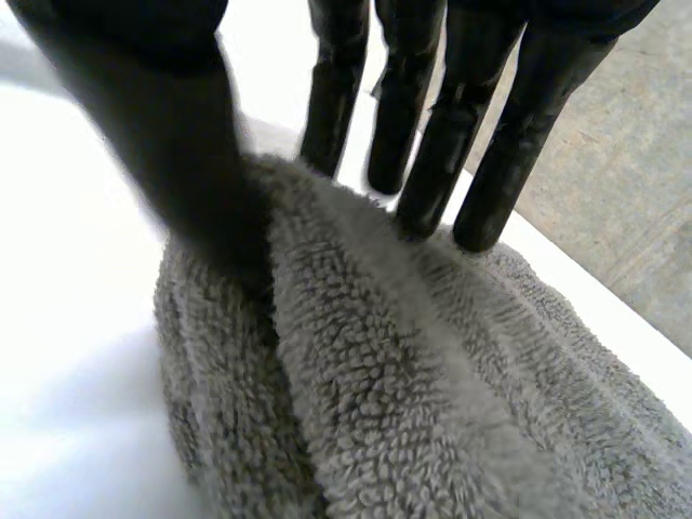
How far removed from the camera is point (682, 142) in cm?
52.1

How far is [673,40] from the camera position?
1.737 ft

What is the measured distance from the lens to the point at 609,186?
1.900 ft

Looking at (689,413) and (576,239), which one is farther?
(576,239)

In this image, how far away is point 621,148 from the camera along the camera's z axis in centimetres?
56.9

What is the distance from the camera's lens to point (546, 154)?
0.64 meters

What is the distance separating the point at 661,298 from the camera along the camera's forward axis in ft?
1.76

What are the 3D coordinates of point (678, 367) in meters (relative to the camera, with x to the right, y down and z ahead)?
(0.377, 0.125, 0.472)

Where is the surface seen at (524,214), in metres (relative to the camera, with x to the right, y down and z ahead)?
(0.284, -0.064, 0.661)

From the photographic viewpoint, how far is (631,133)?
1.836 feet

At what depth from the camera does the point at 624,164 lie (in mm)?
566

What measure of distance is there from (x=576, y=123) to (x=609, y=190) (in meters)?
0.11

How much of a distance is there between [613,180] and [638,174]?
0.094 ft

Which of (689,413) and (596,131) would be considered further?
(596,131)

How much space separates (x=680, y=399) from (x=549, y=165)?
1.161 ft

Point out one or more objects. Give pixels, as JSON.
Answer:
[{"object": "towel", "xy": [411, 378]}]

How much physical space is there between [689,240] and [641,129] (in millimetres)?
155
